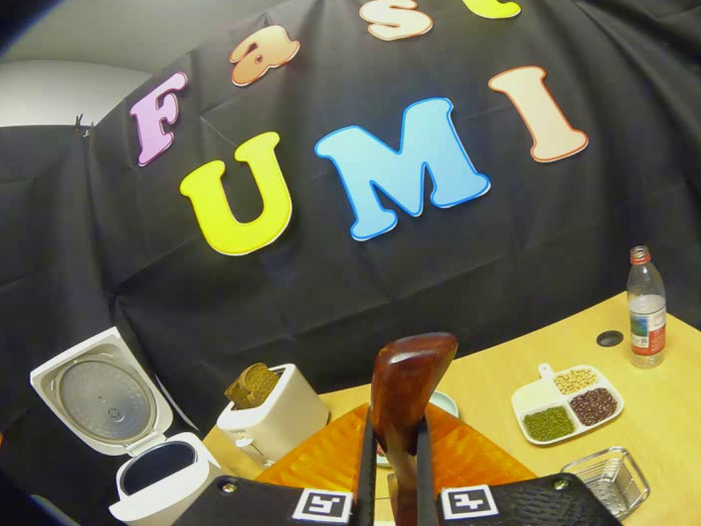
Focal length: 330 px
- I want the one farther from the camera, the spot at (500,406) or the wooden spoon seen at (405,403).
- the spot at (500,406)
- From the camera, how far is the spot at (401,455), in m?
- 0.106 m
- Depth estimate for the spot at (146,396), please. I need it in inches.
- 17.6 in
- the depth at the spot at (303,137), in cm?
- 75.3 cm
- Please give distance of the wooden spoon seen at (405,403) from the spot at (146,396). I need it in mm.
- 573 mm
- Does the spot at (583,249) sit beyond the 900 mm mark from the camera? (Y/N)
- N
